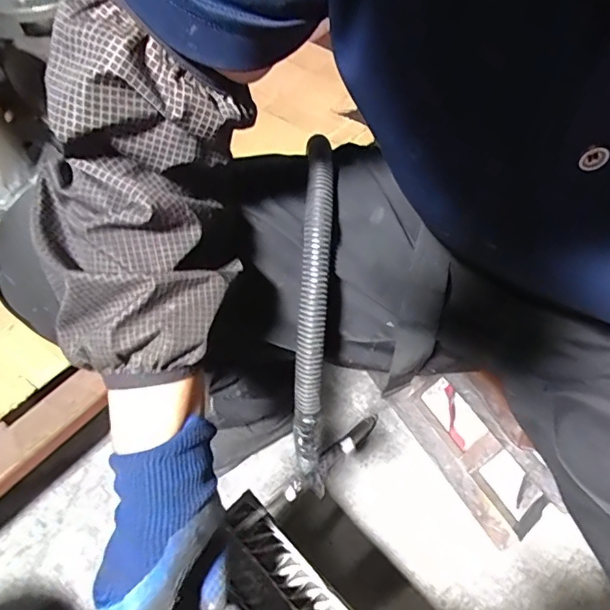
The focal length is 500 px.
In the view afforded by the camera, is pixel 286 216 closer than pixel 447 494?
Yes

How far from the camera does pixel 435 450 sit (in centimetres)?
65.1

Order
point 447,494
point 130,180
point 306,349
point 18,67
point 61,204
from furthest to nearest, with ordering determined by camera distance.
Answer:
point 18,67 > point 447,494 > point 306,349 > point 61,204 > point 130,180

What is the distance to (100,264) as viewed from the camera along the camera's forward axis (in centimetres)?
28.1

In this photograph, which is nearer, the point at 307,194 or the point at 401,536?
the point at 307,194

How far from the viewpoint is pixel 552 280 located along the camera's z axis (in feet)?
0.824

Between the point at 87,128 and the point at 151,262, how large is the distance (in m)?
0.076

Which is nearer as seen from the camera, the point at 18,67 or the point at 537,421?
the point at 537,421

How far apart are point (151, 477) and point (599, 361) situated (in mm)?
292

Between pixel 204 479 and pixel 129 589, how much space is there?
68 millimetres

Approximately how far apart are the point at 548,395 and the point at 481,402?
9.6 centimetres

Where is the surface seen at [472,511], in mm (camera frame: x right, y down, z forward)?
(208, 255, 615)

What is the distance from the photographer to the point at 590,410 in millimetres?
343

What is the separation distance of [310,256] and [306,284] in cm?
2.0

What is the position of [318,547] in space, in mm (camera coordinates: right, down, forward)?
(17, 297, 611)

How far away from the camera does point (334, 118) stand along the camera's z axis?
2.783 feet

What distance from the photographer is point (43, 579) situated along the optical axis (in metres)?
0.629

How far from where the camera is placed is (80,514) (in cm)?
67.1

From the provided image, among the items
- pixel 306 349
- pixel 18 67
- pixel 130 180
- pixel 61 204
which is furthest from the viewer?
pixel 18 67

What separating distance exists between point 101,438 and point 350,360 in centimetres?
46.6

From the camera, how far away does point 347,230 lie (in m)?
0.388

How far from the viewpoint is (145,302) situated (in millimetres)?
272

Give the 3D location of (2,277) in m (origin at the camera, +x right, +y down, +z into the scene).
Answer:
(-0.198, -0.018, 0.331)
